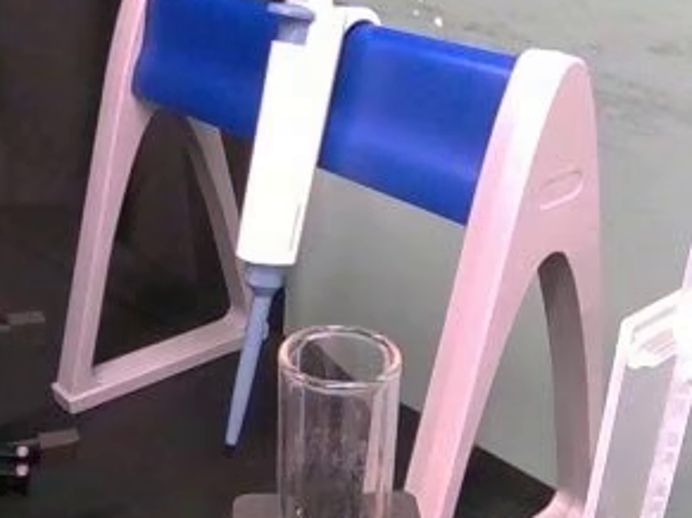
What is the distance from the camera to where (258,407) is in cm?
62.9

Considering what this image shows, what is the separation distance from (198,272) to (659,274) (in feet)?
1.571

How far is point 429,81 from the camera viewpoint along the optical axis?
1.298ft

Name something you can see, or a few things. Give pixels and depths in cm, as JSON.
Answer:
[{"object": "tube", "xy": [331, 469], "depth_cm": 14.1}]

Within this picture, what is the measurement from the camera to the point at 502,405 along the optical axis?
97.7cm

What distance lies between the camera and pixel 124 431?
59.3cm

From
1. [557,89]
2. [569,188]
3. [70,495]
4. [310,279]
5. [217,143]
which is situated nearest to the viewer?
[557,89]

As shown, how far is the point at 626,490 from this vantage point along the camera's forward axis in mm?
391

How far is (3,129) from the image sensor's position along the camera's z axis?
846 mm

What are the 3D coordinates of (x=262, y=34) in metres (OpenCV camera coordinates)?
(-0.042, -0.112, 0.463)

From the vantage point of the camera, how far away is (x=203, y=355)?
0.671 metres

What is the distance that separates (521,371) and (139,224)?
1.391ft

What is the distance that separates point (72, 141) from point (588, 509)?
64.6 cm

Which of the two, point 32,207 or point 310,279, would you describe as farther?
point 310,279

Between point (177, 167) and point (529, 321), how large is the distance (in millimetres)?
403

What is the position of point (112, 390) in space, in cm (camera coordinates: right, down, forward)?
(-15.7, 8.8, 61.8)

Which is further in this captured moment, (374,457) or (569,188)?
(569,188)

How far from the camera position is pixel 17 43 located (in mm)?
819
